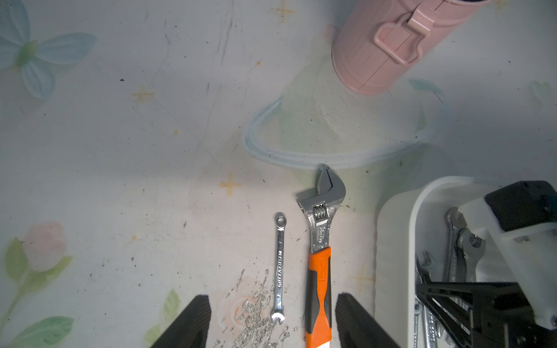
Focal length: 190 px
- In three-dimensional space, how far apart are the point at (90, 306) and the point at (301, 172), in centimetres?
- 25.8 cm
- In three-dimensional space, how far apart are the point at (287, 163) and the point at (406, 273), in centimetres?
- 15.3 cm
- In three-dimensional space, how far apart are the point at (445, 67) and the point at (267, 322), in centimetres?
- 38.9 cm
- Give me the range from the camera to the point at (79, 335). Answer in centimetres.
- 19.5 cm
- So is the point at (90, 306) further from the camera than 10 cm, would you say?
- yes
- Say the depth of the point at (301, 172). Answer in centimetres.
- 23.4 cm
